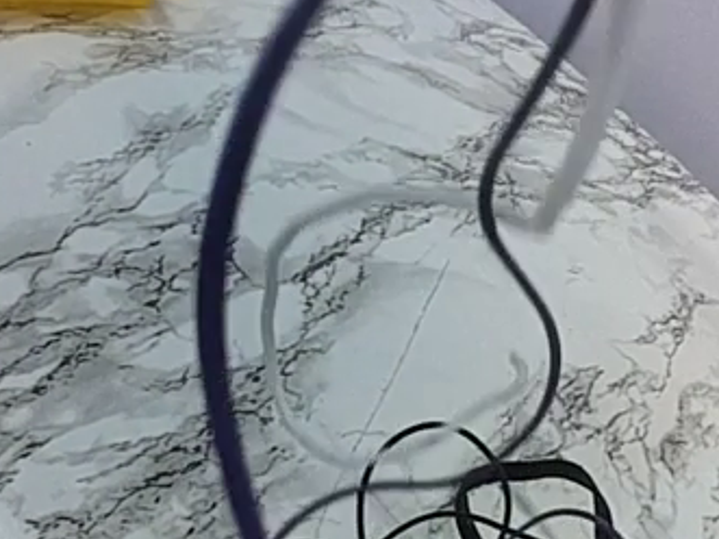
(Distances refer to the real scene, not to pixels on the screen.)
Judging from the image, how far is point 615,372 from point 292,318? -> 15.9 centimetres
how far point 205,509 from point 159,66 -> 23.5 centimetres
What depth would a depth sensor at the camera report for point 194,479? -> 20.9 centimetres
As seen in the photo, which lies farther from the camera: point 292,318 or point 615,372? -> point 615,372
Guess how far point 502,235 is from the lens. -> 36.8 centimetres
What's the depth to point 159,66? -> 35.3 centimetres
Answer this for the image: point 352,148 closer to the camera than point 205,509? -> no
